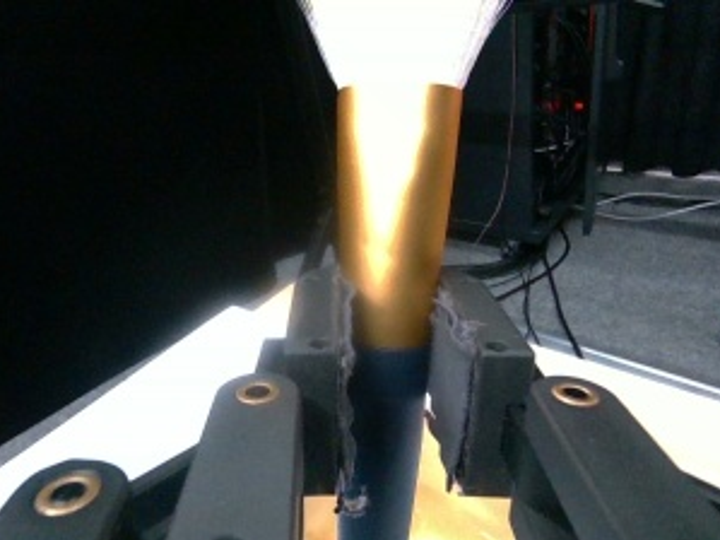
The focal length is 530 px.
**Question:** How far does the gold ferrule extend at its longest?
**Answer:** 4.4 centimetres, roughly.

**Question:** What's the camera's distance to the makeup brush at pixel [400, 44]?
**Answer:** The depth is 8.1 centimetres.

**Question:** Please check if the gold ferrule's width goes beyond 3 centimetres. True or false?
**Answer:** False.

